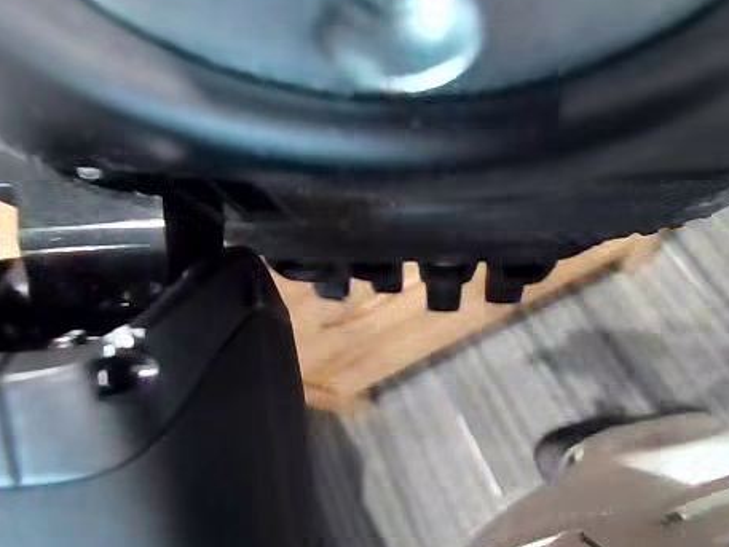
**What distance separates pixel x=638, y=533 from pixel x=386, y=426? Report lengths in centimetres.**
53.7

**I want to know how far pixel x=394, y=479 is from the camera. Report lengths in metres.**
0.629

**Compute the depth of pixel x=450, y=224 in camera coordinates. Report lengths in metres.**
0.066

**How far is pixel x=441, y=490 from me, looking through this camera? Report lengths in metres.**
0.608

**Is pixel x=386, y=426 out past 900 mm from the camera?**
no

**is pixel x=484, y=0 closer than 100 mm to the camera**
yes

